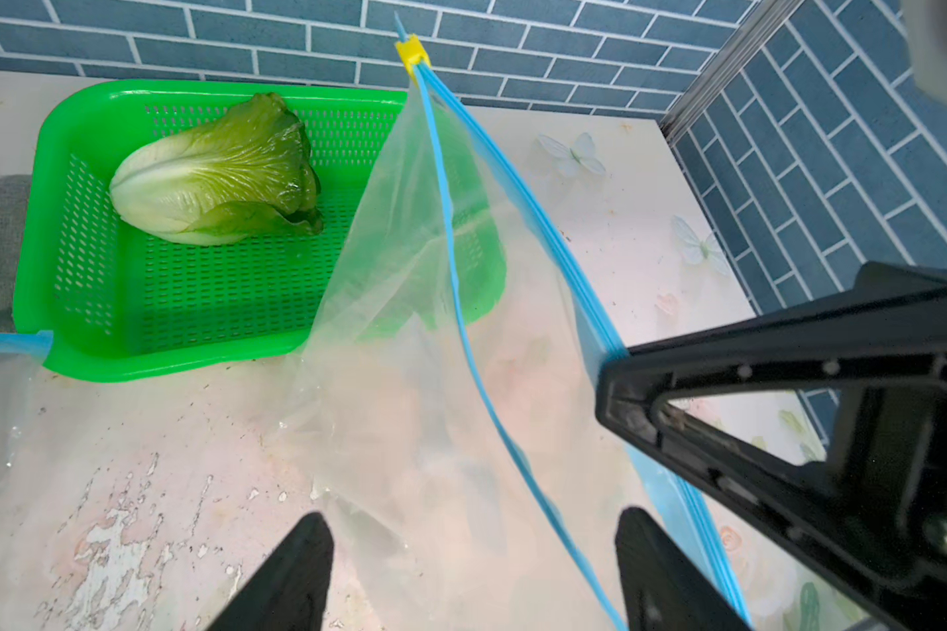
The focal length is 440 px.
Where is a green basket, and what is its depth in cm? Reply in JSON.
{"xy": [144, 305], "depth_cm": 40.9}
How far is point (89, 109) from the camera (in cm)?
38.3
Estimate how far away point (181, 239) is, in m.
0.427
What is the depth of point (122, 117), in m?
0.404
